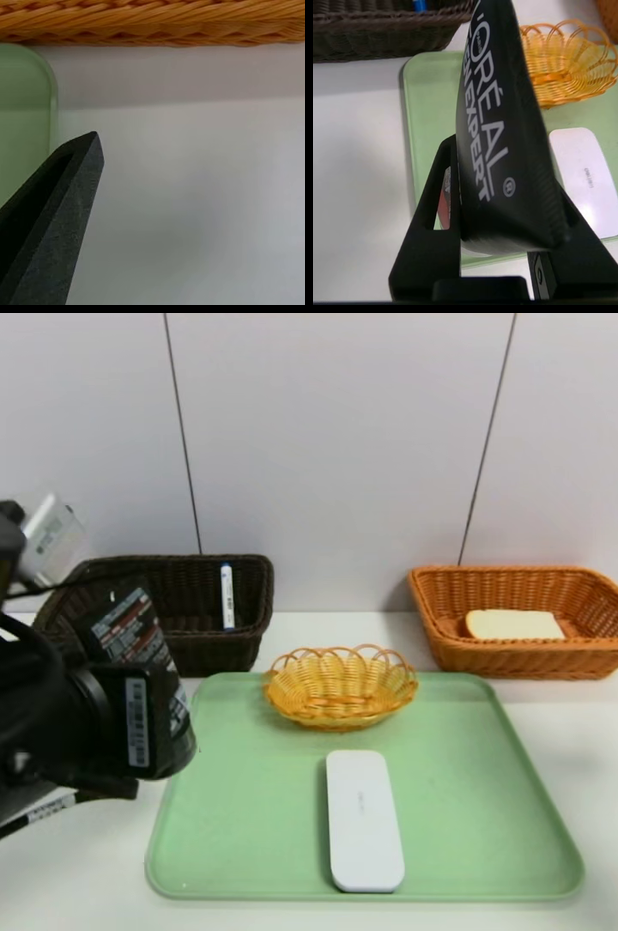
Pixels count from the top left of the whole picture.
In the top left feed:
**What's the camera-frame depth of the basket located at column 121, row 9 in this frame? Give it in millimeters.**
258 millimeters.

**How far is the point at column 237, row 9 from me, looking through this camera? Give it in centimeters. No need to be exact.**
25 centimeters.

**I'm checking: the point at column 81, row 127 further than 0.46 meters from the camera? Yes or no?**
No.

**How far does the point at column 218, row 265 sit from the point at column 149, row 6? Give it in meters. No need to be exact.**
0.15 meters.

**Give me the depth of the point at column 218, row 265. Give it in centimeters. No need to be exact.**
30 centimeters.

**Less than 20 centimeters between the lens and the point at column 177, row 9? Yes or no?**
No.

